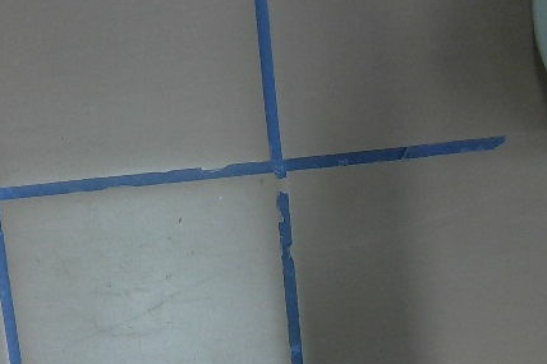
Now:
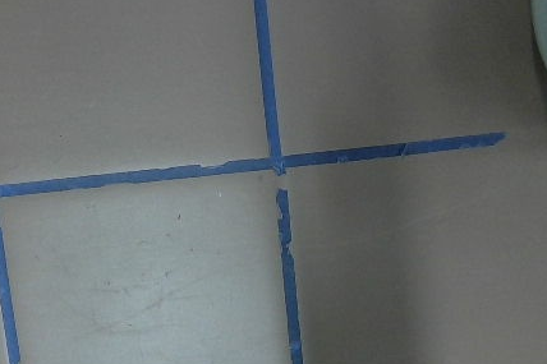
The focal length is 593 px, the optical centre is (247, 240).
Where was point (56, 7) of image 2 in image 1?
[58, 10]
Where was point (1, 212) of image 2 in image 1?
[3, 215]
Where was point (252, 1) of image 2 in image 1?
[253, 5]
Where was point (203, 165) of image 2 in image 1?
[204, 168]
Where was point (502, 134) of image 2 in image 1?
[503, 138]
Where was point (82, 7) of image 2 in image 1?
[84, 10]
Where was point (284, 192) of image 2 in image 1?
[285, 195]
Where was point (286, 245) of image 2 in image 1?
[287, 248]
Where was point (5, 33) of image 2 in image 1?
[7, 36]
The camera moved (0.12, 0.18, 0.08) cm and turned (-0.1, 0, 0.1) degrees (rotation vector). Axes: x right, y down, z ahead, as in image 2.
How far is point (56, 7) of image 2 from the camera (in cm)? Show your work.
Match in image 1: (58, 10)
Lens distortion: small
Without the rotation = (58, 10) rotated by (0.1, 0, -0.1) degrees = (57, 9)
Parallax in y = 9 - 7 = 2 px, too small to triangulate
Depth by eye ≈ 46.5 cm
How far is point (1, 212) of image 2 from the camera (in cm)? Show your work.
Match in image 1: (3, 215)
Lens distortion: small
Without the rotation = (3, 215) rotated by (0.1, 0, -0.1) degrees = (3, 214)
Parallax in x = 3 - 1 = 2 px, too small to triangulate
Depth by eye ≈ 48.7 cm
